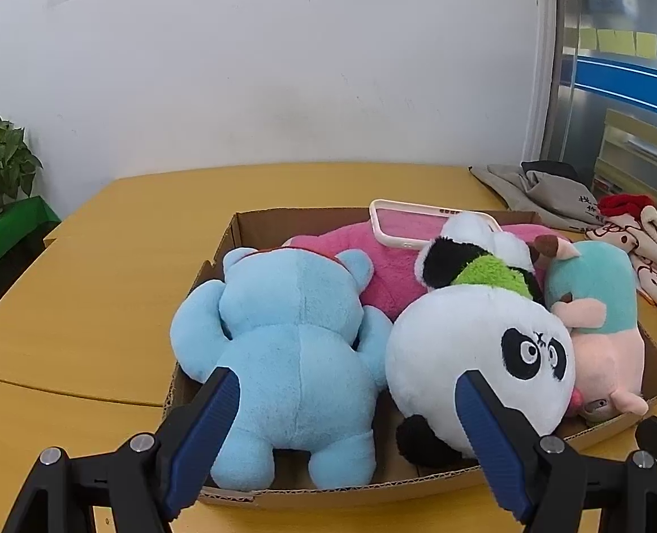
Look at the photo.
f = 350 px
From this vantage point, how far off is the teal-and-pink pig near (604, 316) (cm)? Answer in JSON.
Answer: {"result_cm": 22.6}
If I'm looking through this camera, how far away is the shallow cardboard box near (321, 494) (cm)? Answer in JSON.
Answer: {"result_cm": 16.5}
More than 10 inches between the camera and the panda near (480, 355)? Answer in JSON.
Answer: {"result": false}
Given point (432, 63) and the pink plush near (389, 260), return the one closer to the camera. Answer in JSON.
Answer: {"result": "pink plush near (389, 260)"}
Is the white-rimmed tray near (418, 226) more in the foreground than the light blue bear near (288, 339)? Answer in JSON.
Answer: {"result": false}
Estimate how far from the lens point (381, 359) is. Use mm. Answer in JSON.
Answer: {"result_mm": 258}
